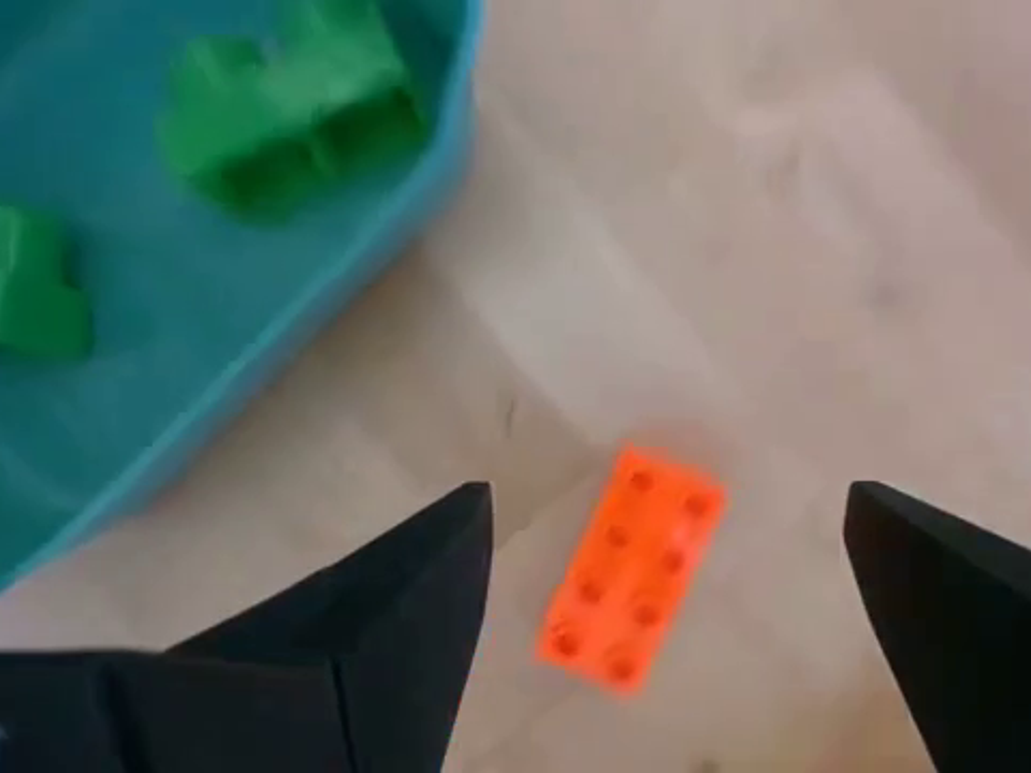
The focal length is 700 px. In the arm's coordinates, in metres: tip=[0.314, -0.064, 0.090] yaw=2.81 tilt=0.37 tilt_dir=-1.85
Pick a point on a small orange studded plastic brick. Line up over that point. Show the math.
Small orange studded plastic brick: pixel (632, 563)
Spot straight below the gripper: (649, 462)
Offset right in the picture ≈ -0.004 m
Offset up in the picture ≈ -0.027 m
Picture right, in the arm's axes = (cos(yaw), sin(yaw)) = (cos(2.81), sin(2.81)) = (-0.946, 0.326)
Picture up, in the arm's axes = (-sin(yaw), cos(yaw)) = (-0.326, -0.946)
Move = offset right × picture right + offset up × picture up = -0.004 × (-0.946, 0.326) + (-0.027) × (-0.326, -0.946) = (0.013, 0.024) m
New position = tip + move = (0.314, -0.064) + (0.013, 0.024) = (0.327, -0.040) m
Distance to move = √(0.013² + 0.024²) = 0.027 m
Lined up to begin with (within 0.02 m)? 0.027 ≥ 0.02, so no
